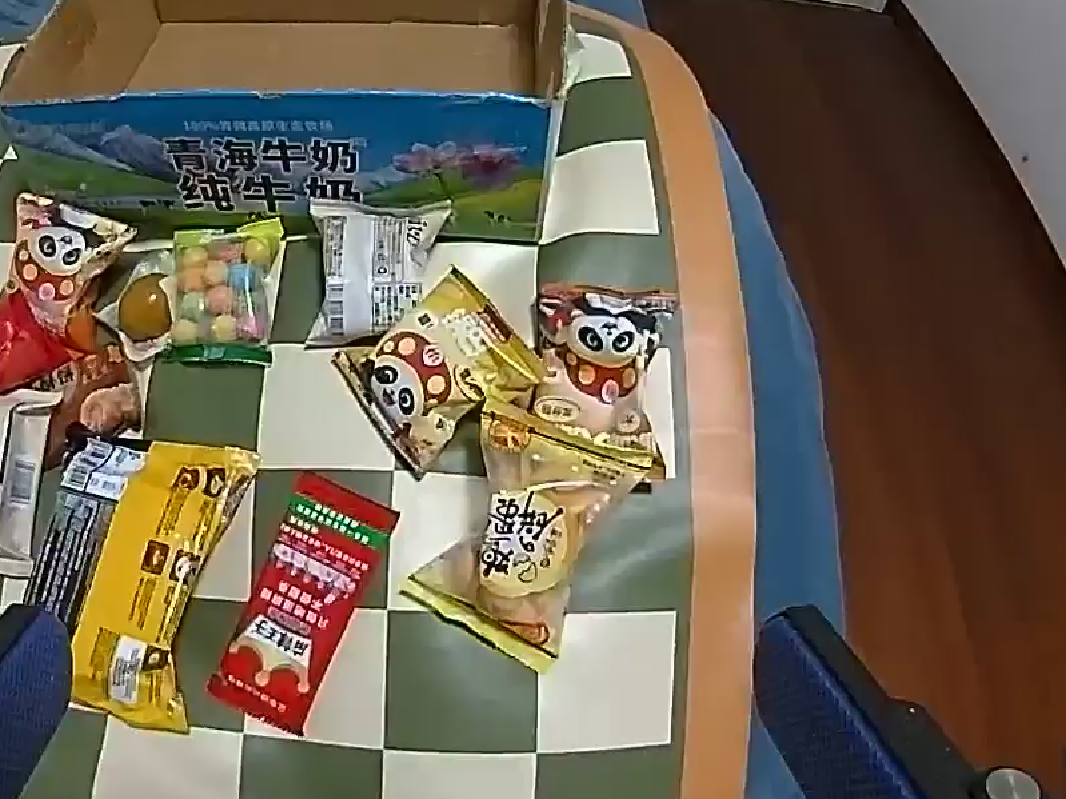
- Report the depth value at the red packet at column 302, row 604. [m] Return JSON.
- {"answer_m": 0.422}
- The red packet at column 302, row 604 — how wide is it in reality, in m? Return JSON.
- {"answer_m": 0.057}
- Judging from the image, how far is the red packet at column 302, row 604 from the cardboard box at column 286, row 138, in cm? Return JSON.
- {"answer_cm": 25.1}
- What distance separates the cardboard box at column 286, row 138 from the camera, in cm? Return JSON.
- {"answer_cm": 43.6}
